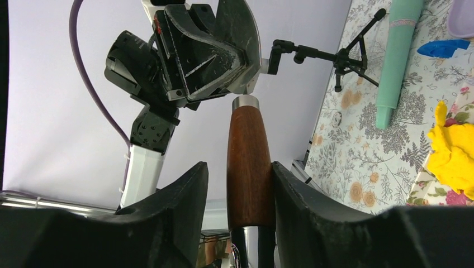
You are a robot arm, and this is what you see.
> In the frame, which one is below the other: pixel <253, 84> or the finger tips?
the finger tips
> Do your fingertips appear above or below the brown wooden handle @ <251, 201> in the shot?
above
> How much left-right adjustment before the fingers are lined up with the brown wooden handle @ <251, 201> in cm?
0.6 right
